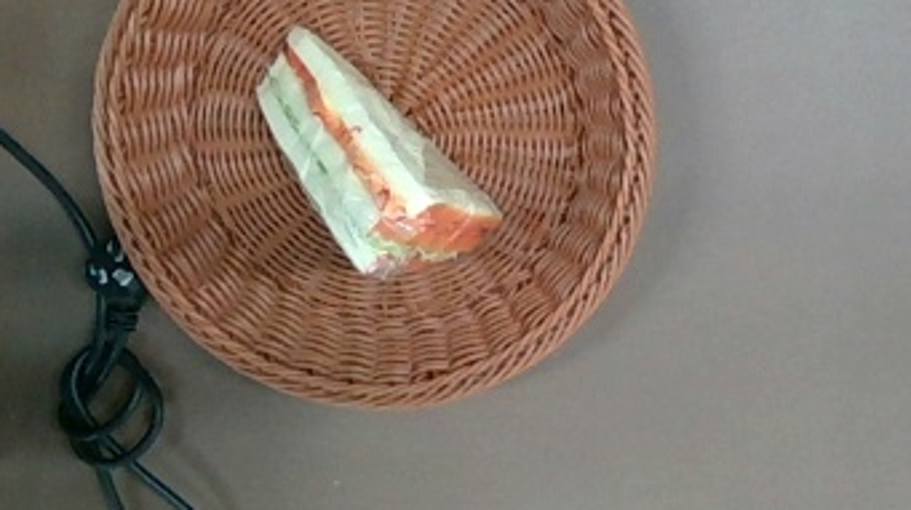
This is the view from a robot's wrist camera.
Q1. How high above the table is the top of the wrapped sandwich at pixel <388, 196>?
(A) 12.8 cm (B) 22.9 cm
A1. A

